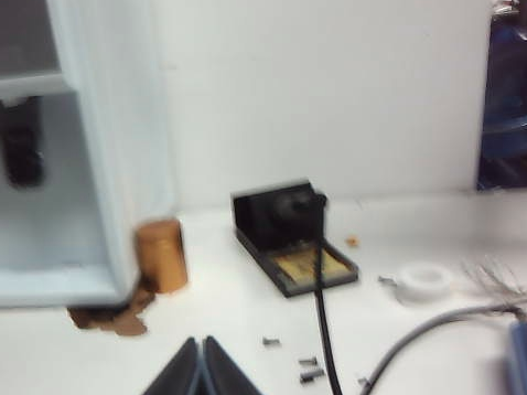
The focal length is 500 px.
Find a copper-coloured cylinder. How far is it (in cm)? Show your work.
Location: (159, 238)
Edge pixels: (156, 222), (166, 292)
Span in the image = √((166 − 156)² + (292 − 222)²) = 71 px
Real span ≈ 6.9 cm
Depth = focal length × real span / span in the image = 500 × 6.9 / 71 = 48.6 cm
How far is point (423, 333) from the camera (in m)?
0.39
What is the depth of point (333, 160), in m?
0.64
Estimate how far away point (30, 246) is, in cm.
51.4
